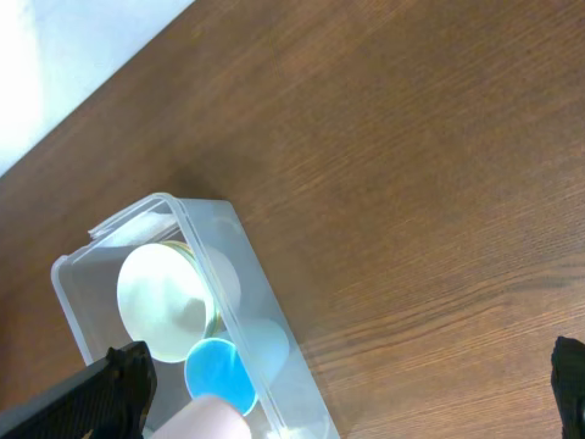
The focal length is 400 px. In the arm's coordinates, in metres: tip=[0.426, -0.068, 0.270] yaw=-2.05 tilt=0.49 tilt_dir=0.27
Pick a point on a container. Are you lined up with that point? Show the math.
Container: pixel (199, 223)
Spot straight below the gripper: (451, 236)
Error right in the image ≈ -0.218 m
Error up in the image ≈ 0.010 m
Image right, in the arm's axes = (cos(yaw), sin(yaw)) = (cos(-2.05), sin(-2.05)) = (-0.461, -0.887)
Image up, in the arm's axes = (-sin(yaw), cos(yaw)) = (0.887, -0.461)
Move = error right · image right + error up · image up = -0.218 · (-0.461, -0.887) + 0.010 · (0.887, -0.461) = (0.109, 0.189) m
Goal = tip + move = (0.426, -0.068) + (0.109, 0.189) = (0.535, 0.121) m
Distance to move = √(0.109² + 0.189²) = 0.218 m
Lined up (within 0.02 m)? 0.218 ≥ 0.02, so no
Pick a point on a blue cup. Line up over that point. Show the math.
Blue cup: pixel (216, 373)
Spot straight below the gripper: (451, 236)
Error right in the image ≈ -0.194 m
Error up in the image ≈ -0.124 m
Image right, in the arm's axes = (cos(yaw), sin(yaw)) = (cos(-2.05), sin(-2.05)) = (-0.461, -0.887)
Image up, in the arm's axes = (-sin(yaw), cos(yaw)) = (0.887, -0.461)
Move = error right · image right + error up · image up = -0.194 · (-0.461, -0.887) + (-0.124) · (0.887, -0.461) = (-0.021, 0.229) m
Goal = tip + move = (0.426, -0.068) + (-0.021, 0.229) = (0.405, 0.161) m
Distance to move = √((-0.021)² + 0.229²) = 0.230 m
Already lined up (within 0.02 m)? 0.230 ≥ 0.02, so no
